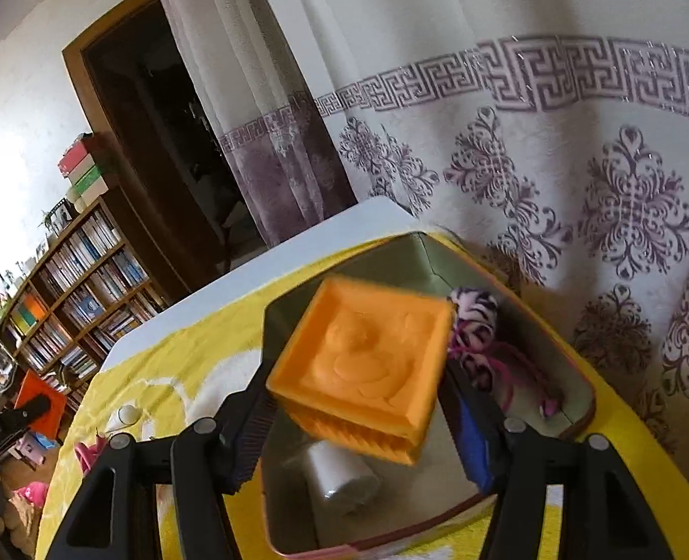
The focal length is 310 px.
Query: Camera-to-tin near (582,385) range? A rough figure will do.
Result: 11cm.
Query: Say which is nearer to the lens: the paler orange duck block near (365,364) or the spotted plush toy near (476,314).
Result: The paler orange duck block.
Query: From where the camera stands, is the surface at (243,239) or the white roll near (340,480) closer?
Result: The white roll near (340,480).
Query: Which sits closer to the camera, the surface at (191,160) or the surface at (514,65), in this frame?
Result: The surface at (514,65).
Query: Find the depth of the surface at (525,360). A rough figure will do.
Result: 17cm.
